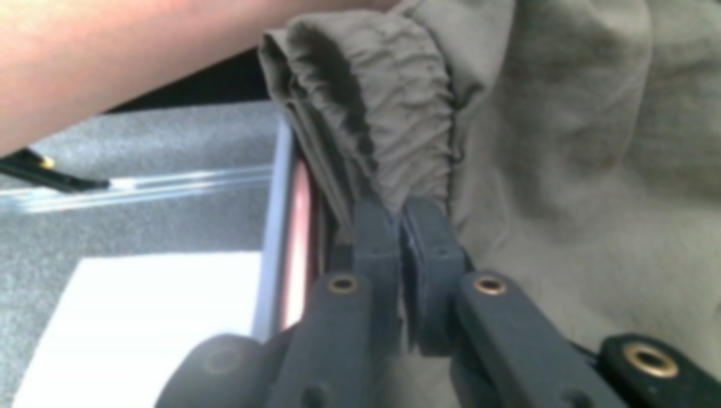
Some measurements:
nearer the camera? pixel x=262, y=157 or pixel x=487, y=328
Pixel x=487, y=328

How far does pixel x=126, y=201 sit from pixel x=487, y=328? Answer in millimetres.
1235 millimetres

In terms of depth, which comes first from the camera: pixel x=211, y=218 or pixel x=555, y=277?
Pixel x=555, y=277

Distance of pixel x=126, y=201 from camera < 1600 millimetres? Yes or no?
Yes

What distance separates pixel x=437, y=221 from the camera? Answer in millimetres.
89 millimetres

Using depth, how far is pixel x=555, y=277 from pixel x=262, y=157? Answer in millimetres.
1091 millimetres

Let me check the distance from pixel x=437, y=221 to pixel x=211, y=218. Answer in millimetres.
1042 millimetres

